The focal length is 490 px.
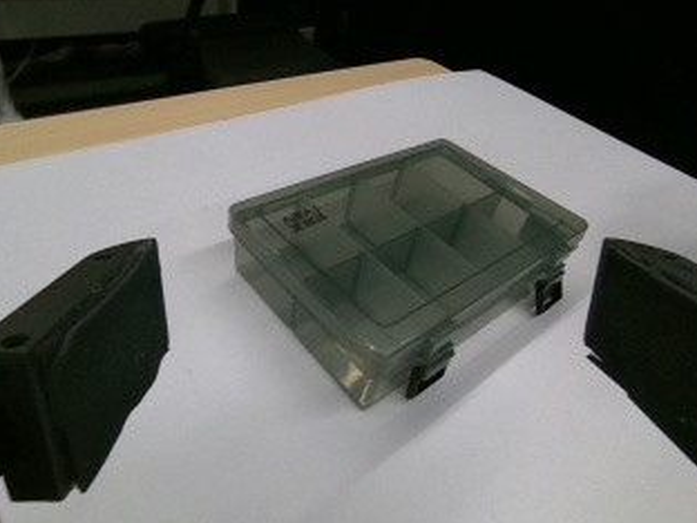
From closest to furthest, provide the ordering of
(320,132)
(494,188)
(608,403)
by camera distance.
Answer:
(608,403)
(494,188)
(320,132)

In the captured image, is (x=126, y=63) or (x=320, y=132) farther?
(x=126, y=63)

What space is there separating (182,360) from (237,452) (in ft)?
0.197

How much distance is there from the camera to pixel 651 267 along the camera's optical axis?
0.082 metres

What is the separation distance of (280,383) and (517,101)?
1.648 feet

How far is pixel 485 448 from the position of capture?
0.813 ft

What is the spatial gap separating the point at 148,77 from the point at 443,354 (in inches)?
75.13

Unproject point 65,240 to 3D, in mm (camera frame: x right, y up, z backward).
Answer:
(-178, 13, -304)

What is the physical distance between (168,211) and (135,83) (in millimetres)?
1674

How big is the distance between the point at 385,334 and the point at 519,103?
483mm

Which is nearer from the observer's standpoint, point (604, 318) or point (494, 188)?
point (604, 318)

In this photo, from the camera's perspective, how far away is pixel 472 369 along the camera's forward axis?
0.283m

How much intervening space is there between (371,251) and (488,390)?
10.3cm

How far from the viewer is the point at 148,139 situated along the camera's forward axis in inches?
15.93

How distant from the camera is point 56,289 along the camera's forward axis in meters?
0.075

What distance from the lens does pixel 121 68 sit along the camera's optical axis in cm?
182.6

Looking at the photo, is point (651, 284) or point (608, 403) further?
point (608, 403)

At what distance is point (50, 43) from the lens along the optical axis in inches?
70.89

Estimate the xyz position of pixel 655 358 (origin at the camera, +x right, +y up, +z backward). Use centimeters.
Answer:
(5.1, -1.6, -8.0)

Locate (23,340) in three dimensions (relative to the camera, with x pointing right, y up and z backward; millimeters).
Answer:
(-42, -10, -63)

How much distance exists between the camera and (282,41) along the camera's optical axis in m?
1.236

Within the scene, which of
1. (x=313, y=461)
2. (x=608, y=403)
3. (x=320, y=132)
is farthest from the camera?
(x=320, y=132)

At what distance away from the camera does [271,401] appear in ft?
0.811
